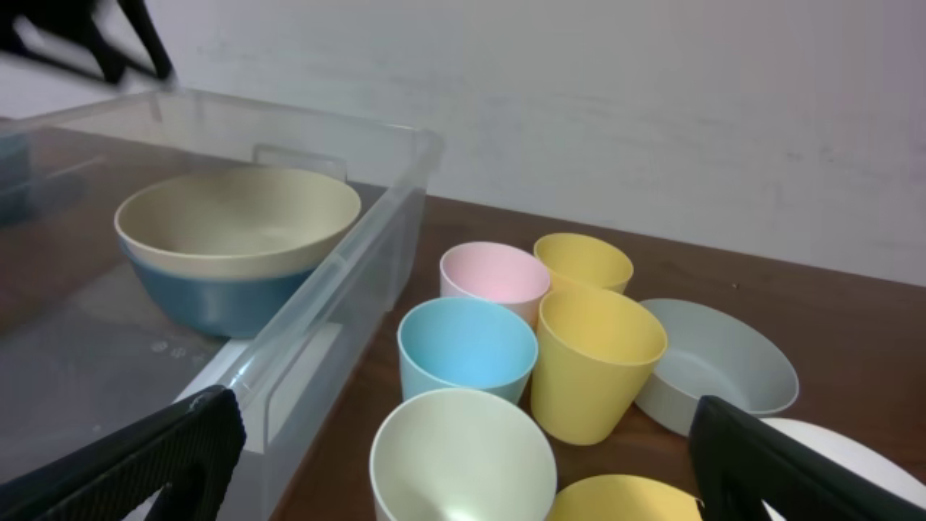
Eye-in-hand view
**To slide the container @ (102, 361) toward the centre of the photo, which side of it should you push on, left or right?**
Left

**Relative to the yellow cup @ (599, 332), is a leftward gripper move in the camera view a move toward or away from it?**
Away from

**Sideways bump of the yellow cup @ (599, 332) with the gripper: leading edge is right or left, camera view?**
Right

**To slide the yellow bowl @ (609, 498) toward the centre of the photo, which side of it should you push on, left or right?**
Right

